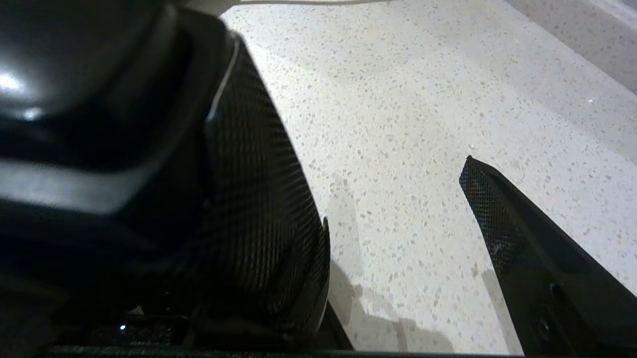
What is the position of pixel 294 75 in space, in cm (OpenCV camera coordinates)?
(-2.4, -9.4, 28.8)

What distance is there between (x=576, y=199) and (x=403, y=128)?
13.7 cm

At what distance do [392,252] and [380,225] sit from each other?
0.067 feet

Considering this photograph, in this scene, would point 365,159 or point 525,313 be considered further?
point 365,159

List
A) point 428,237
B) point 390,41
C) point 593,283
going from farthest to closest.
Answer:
point 390,41 > point 428,237 > point 593,283

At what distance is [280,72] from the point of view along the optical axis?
28.8cm

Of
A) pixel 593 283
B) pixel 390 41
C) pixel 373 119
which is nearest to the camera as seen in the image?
pixel 593 283

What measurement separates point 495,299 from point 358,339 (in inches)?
3.58

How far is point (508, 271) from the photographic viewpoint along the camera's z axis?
0.281 ft

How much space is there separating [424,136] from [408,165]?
1.29 inches

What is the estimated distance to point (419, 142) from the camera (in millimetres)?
262

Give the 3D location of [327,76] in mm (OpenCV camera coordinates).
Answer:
(5, -94, 292)

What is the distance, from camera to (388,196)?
23.7 cm

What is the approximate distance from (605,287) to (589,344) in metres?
0.01

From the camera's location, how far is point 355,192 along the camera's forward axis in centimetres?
23.7

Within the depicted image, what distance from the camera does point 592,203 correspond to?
235 millimetres

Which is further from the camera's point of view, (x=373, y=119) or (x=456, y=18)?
(x=456, y=18)

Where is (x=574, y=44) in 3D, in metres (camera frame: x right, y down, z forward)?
(0.252, -0.135, 0.318)

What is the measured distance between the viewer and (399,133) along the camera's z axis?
0.27 metres

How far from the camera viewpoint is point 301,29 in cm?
31.7

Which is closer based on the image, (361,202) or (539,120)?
(361,202)

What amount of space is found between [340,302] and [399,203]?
0.268ft

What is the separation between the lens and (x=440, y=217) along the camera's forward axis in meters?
0.23
